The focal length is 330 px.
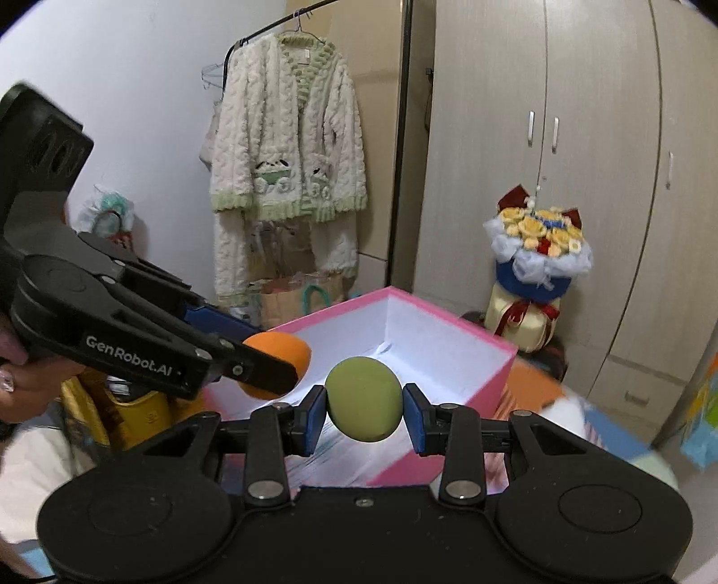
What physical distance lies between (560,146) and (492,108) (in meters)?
0.221

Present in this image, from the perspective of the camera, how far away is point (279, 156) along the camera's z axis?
0.905 m

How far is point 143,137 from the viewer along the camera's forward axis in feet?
3.300

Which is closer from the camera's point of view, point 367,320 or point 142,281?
point 142,281

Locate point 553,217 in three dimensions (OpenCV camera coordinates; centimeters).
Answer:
(43.6, -22.9, 65.0)

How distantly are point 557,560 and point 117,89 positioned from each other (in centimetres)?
156.8

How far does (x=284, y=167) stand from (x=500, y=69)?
0.712 metres

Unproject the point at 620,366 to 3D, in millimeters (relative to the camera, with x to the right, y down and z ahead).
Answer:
(801, 150, 805)

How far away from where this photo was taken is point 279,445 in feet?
0.247

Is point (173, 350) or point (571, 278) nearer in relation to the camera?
point (173, 350)

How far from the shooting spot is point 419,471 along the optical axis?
0.261m

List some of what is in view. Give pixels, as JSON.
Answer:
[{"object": "orange sponge", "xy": [279, 355]}, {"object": "pink box", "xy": [488, 373]}]

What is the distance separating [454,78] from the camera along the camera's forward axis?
0.785 m

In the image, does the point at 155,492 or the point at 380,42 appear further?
the point at 380,42

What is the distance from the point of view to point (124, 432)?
101.0 cm

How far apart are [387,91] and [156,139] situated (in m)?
0.949

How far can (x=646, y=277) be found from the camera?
0.683 m

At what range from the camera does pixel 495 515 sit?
0.160ft
